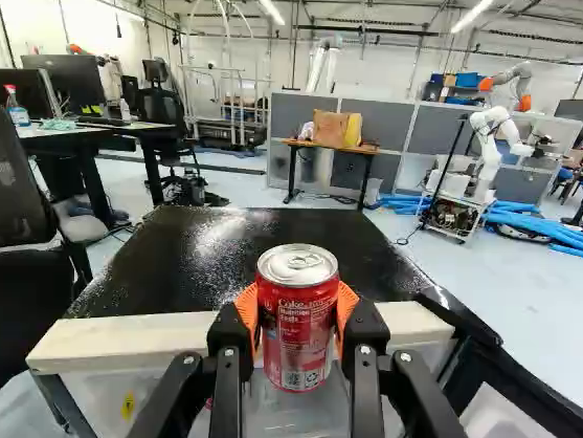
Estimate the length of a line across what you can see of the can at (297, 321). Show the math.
True size ~ 10.8 cm
Endpoints: (297, 244), (297, 391)
Size in pixels = 391 - 244 = 147 px
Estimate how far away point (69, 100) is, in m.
1.726
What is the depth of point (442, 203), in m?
2.542
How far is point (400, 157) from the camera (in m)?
3.057
